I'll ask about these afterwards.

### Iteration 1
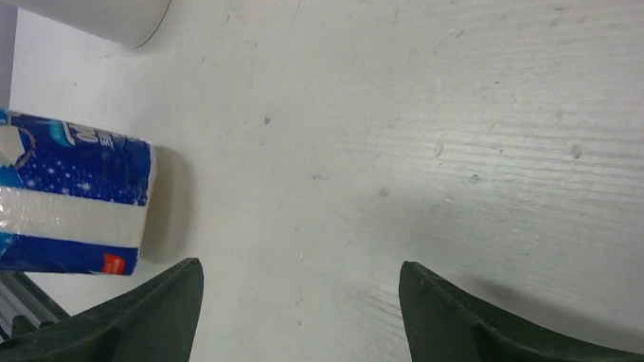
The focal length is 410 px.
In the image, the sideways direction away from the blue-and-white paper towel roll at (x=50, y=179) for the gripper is right.
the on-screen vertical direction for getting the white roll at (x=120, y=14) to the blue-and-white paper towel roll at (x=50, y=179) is down
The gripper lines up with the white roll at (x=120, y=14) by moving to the left.

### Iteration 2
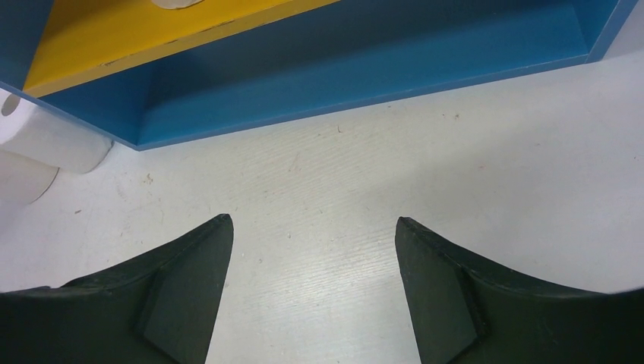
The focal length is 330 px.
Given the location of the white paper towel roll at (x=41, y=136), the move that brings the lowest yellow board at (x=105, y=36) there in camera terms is 14.9 centimetres left, 7.4 centimetres down and 10.8 centimetres forward.
